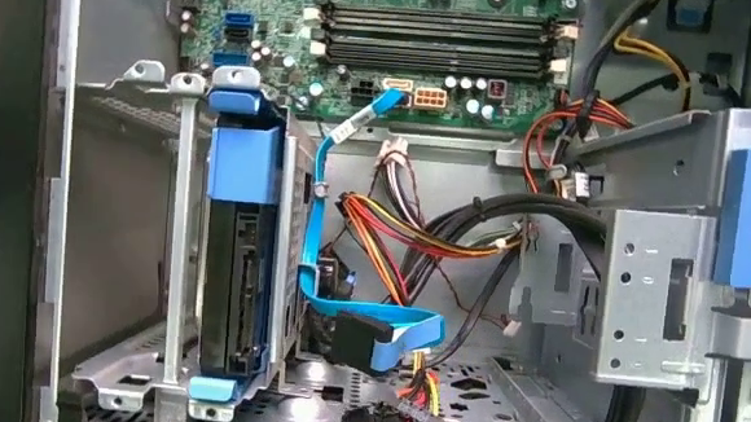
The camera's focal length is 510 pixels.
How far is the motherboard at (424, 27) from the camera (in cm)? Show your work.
Actual size ≈ 23.5 cm
Endpoints: (180, 27), (576, 27)
Size in pixels = 576 - 180 = 396 px
Depth = focal length · actual size / size in pixels = 510 · 23.5 / 396 = 30.3 cm
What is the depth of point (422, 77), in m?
0.316
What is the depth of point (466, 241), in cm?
32.0
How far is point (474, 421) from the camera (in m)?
0.237
